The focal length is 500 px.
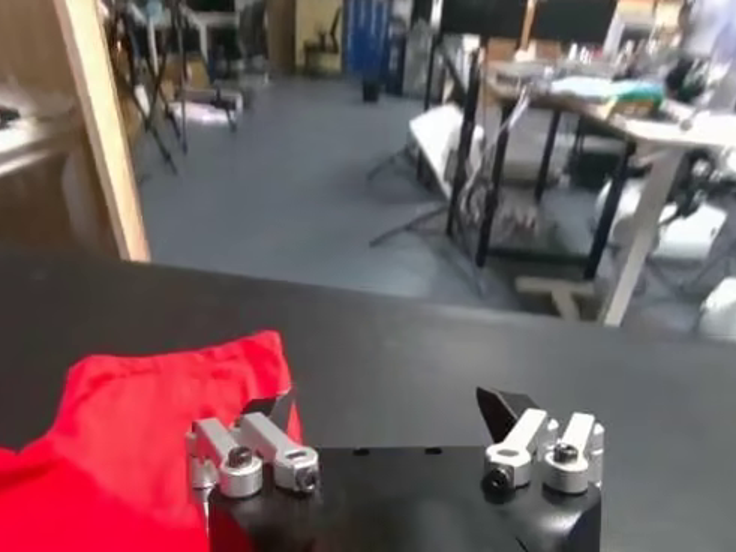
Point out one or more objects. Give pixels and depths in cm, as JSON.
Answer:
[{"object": "bare black table cover", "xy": [661, 390], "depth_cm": 35.5}, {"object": "sleeve", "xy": [174, 398], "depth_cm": 31.6}]

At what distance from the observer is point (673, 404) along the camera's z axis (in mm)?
343

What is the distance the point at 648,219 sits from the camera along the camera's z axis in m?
1.359

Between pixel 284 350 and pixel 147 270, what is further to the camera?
pixel 147 270

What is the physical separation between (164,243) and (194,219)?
285 millimetres

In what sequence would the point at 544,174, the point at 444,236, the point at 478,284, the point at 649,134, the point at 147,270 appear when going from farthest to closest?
1. the point at 544,174
2. the point at 444,236
3. the point at 478,284
4. the point at 649,134
5. the point at 147,270

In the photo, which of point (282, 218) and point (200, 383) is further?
point (282, 218)

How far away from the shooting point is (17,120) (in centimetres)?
87.2

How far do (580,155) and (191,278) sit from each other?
3517 mm

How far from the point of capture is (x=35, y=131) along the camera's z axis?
0.890 metres

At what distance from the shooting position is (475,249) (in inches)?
91.96

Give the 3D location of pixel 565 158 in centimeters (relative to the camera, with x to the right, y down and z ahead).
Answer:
(143.3, -85.1, 359.1)

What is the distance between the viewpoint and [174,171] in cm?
308.5

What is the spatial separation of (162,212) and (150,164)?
2.628 ft

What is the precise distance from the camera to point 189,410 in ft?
1.010

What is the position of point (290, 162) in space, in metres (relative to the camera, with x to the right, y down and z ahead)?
(-0.534, -0.773, 3.385)

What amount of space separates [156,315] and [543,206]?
287.2 cm

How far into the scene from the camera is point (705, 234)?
2307 mm
